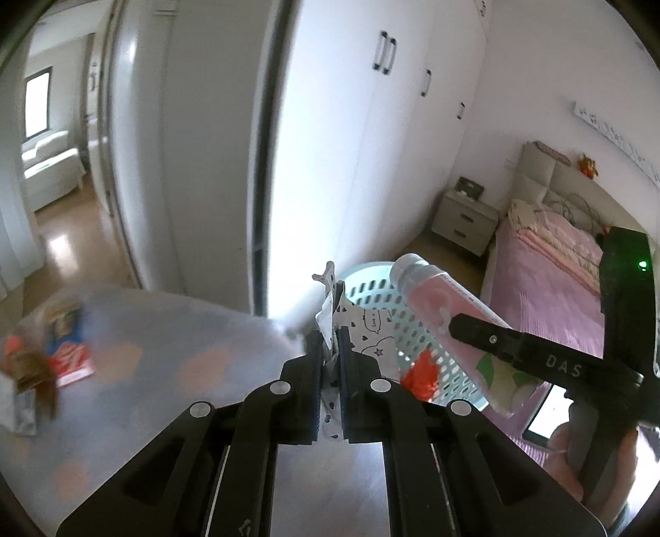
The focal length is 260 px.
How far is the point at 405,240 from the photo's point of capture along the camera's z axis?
1.729m

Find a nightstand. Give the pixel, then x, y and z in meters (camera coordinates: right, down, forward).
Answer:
[466, 222], at (1.084, -0.370, 1.837)

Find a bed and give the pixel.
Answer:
(553, 264)

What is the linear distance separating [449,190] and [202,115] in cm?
204.0

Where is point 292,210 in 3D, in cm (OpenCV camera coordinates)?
(-8.7, -13.3, 58.3)

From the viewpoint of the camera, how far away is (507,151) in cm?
164.6

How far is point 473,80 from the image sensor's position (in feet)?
4.399

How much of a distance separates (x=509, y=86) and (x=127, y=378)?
2.615m

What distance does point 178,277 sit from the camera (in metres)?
1.084

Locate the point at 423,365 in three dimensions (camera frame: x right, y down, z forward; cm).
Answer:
(16.9, 17.3, 42.1)

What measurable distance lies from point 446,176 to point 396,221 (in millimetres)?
983

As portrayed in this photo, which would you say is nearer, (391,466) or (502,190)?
(391,466)

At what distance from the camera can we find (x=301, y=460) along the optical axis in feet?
0.511

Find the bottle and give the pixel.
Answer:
(440, 306)

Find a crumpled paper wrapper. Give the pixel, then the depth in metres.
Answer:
(365, 335), 0.154 metres

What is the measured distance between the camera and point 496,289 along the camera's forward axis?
99.1 centimetres

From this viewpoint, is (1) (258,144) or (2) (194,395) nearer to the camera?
(2) (194,395)

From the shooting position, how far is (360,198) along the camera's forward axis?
87.5 centimetres

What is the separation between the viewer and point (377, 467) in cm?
15.8

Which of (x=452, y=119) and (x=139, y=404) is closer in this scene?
(x=139, y=404)

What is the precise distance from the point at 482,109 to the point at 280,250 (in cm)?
216.0
